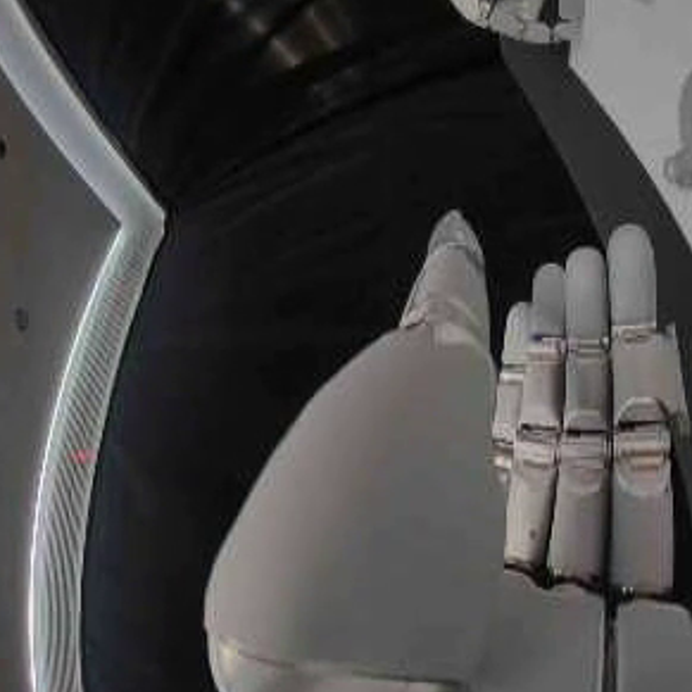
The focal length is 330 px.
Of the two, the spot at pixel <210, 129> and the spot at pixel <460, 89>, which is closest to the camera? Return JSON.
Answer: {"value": "spot at pixel <460, 89>"}
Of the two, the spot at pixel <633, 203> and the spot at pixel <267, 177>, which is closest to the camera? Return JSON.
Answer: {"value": "spot at pixel <633, 203>"}
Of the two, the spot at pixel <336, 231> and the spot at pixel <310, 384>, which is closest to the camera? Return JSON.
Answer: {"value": "spot at pixel <310, 384>"}
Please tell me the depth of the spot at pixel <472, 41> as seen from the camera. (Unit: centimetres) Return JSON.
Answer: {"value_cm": 101.6}
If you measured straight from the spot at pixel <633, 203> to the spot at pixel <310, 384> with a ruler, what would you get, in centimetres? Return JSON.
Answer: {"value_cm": 71.5}
